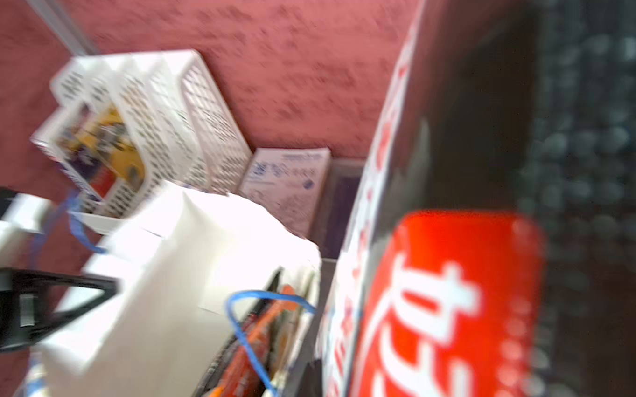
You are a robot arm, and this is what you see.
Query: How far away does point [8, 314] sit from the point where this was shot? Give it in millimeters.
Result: That's 282 millimetres.
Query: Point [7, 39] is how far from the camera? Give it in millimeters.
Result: Estimated at 582 millimetres.
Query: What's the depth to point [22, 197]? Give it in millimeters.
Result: It's 317 millimetres away.
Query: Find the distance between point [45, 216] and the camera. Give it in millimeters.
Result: Close to 336 millimetres.
